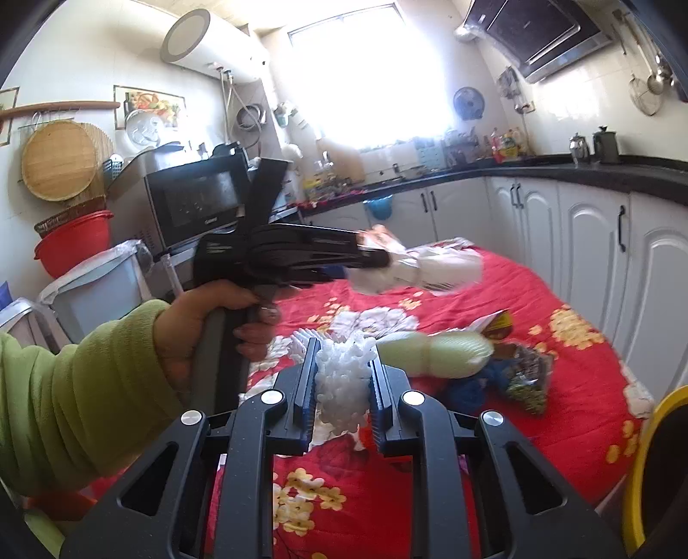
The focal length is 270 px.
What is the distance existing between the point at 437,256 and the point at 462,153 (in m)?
2.007

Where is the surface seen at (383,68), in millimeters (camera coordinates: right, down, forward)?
(363, -1863, 1720)

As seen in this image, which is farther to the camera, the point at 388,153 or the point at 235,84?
the point at 388,153

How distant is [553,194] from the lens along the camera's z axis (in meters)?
0.736

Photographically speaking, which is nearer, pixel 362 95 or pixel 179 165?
pixel 179 165

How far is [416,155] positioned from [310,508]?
226.3 cm

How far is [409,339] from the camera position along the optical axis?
0.242 metres

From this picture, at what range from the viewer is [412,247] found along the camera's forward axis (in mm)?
1698

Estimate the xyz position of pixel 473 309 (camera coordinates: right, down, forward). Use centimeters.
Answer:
(20.9, 4.3, 38.2)

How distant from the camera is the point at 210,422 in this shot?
6.6cm

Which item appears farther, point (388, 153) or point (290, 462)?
point (388, 153)

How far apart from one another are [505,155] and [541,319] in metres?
1.767

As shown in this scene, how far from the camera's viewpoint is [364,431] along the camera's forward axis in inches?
8.37

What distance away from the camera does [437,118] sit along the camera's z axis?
179.4cm

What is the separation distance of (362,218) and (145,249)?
4.362ft

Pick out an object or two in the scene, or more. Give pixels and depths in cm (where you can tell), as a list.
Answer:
- dark shiny packet (527,379): 19.8 cm
- lined bin (103,284)
- white foam net (342,387)
- pale green foam sleeve (439,355): 21.3 cm

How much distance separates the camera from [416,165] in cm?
196.7

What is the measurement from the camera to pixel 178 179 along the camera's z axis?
704mm
